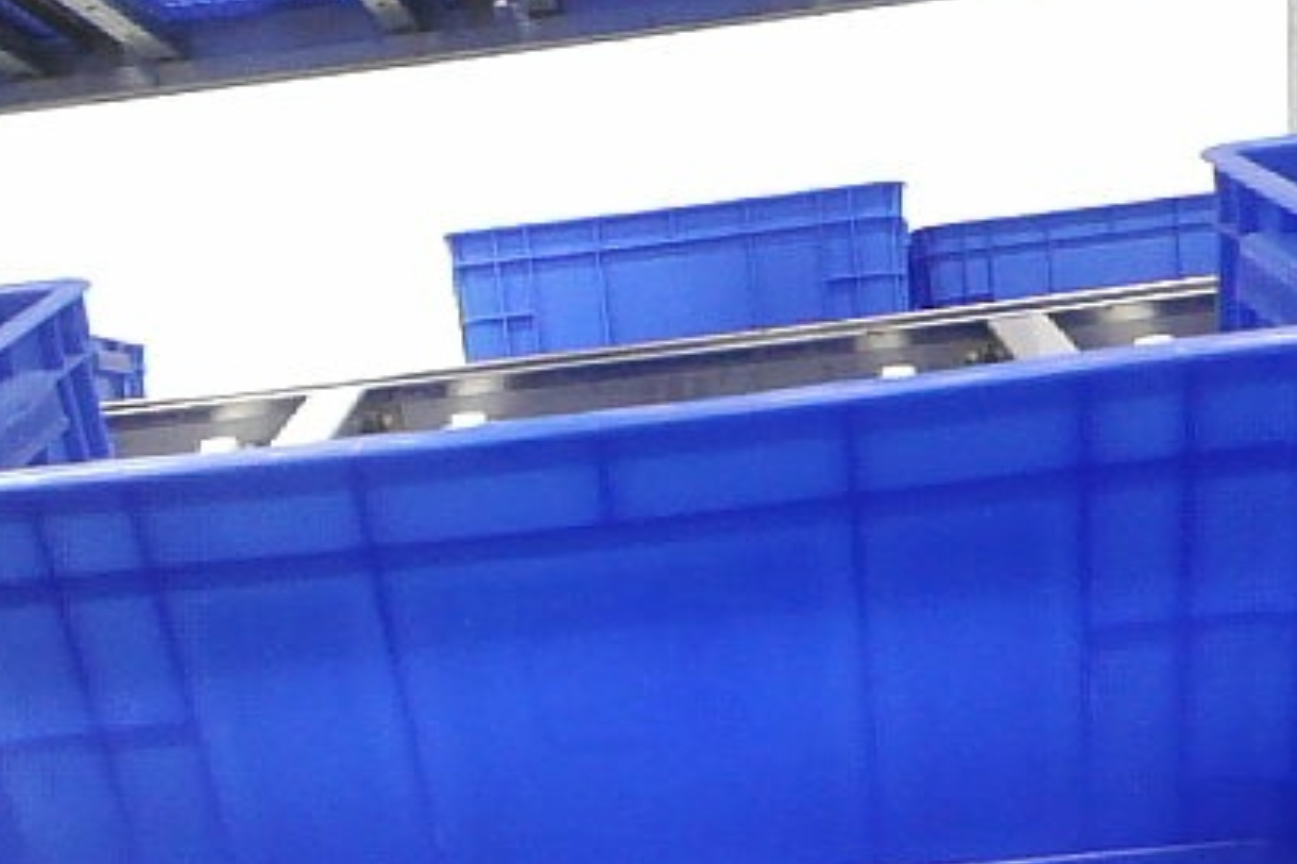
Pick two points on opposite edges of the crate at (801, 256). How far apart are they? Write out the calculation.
Actual size ≈ 37.5 cm
Opposite edges: (460, 298), (903, 246)
Size in the image = √((903 − 460)² + (298 − 246)²) = 446 px
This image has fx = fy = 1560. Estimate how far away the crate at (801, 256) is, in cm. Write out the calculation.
Distance from the camera = focal length × actual size ÷ size in the image = 1560 × 37.5 ÷ 446 = 131.2 cm
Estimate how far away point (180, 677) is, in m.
0.452
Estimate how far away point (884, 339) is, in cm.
102.0
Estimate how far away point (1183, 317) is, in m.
0.995
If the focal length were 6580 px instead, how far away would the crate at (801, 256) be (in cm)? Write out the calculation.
Distance from the camera = focal length × actual size ÷ size in the image = 6580 × 37.5 ÷ 446 = 553.3 cm
